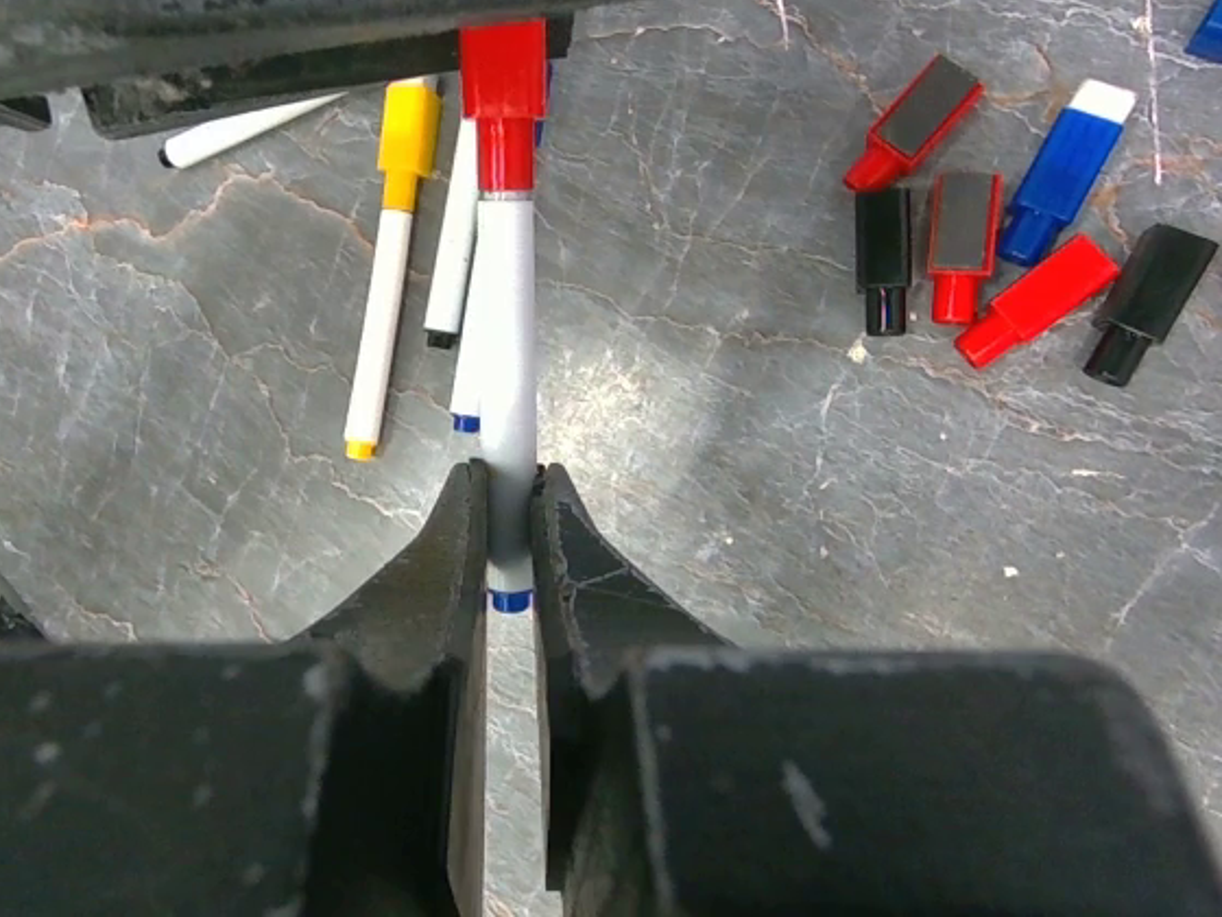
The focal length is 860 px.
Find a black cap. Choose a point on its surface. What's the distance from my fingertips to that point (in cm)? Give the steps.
Where the fingertips would meet: at (513, 492), depth: about 14.9 cm
Black cap: at (1166, 267), depth: about 17.4 cm
Ahead = object depth - fingertip depth = 17.4 - 14.9 = 2.5 cm
Right of the fingertips: about 13.5 cm
Down from the fingertips: about -4.3 cm
Straight-line distance = sqrt(ahead^2 + right^2 + down^2) = sqrt(2.5^2 + 13.5^2 + (-4.3)^2) = 14.4 cm
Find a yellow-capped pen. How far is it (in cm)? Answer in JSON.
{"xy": [409, 103], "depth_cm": 23.9}
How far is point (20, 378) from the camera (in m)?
0.305
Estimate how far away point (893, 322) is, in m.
0.195
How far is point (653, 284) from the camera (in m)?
0.225
